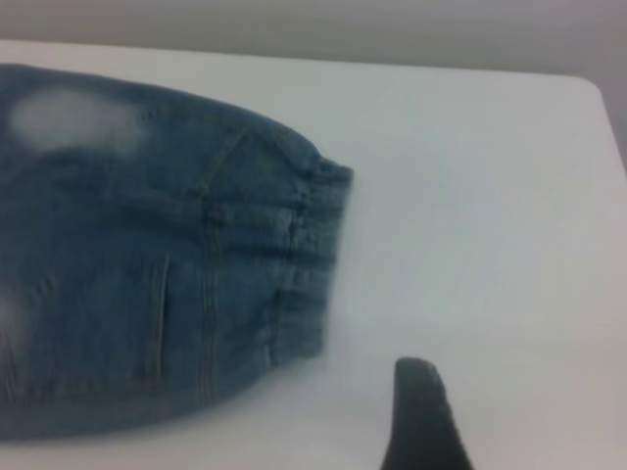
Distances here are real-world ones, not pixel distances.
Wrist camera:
the spot at pixel x=92, y=87 → the spot at pixel x=425, y=323 length - 46.1 cm.
the spot at pixel x=208, y=269 distance to camera - 51.5 cm.
measured depth of the spot at pixel x=601, y=339 - 50.6 cm.
lens-to-spot at pixel x=92, y=87 distance - 68.8 cm.
